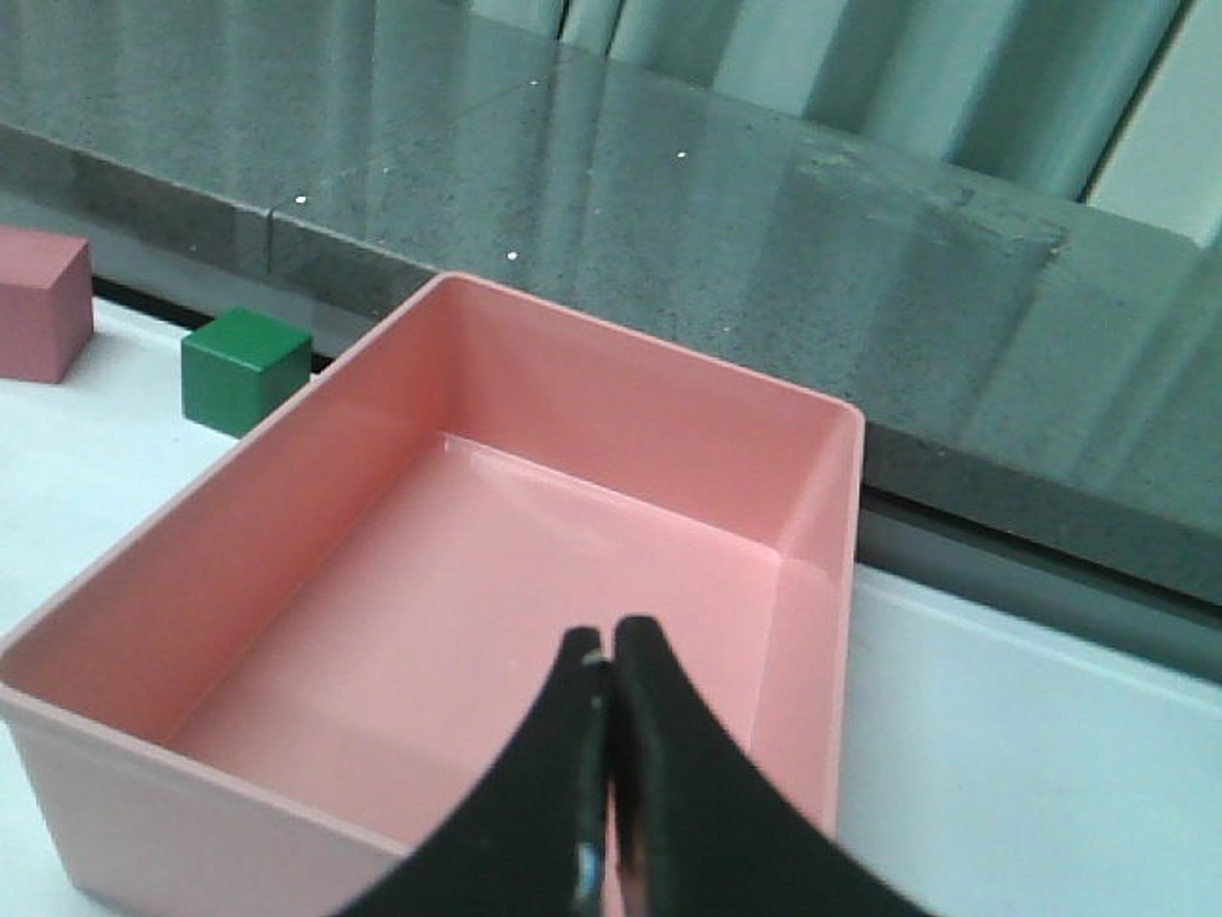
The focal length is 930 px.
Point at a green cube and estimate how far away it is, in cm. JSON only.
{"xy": [243, 362], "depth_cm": 48.3}
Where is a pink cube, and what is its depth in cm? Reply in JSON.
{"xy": [44, 266], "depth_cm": 49.6}
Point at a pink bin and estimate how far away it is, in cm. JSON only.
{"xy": [277, 682], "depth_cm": 38.0}
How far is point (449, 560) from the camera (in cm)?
45.9
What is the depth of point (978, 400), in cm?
53.7
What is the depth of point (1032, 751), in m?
0.45
